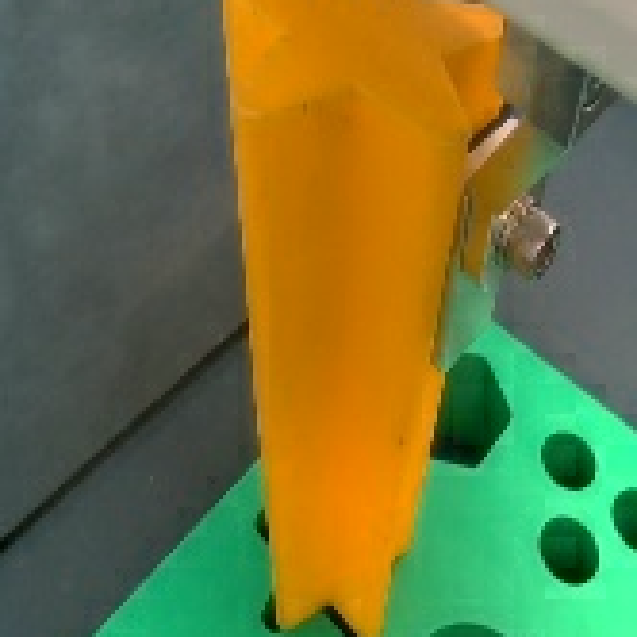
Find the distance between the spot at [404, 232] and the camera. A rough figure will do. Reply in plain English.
I'd say 13 cm.
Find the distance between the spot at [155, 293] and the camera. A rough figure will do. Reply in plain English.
I'd say 33 cm.
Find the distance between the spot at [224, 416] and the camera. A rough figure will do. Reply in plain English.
I'd say 32 cm.
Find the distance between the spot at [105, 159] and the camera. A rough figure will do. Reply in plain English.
I'd say 32 cm.
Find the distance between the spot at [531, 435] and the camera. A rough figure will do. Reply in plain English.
I'd say 24 cm.
